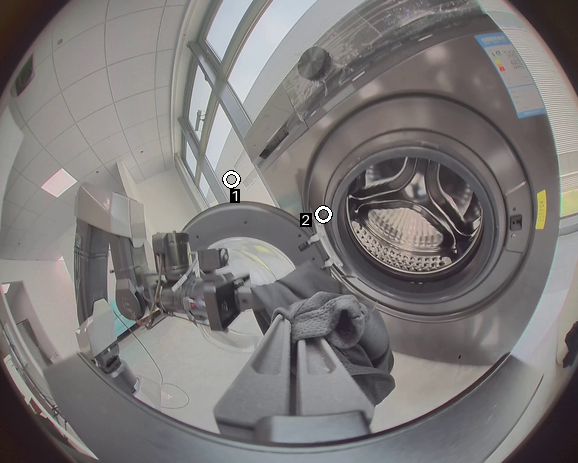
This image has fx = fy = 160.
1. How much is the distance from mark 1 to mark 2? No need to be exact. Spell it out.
eighty-two inches
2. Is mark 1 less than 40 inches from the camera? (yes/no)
no
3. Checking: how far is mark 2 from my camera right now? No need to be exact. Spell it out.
fourteen inches
